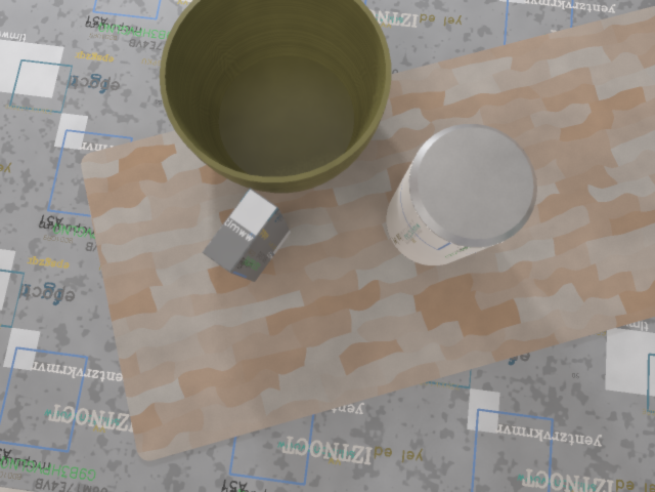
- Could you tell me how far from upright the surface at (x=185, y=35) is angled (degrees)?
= 3
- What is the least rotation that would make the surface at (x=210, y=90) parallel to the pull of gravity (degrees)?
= 22
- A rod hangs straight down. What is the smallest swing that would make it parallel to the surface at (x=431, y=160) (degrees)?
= 90
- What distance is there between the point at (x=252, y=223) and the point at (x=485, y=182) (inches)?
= 5.5
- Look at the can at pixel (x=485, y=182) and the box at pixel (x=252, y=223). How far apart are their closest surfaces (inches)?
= 3.1
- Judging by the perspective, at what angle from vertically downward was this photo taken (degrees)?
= 8
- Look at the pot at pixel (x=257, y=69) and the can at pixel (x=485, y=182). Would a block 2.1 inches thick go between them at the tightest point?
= No.
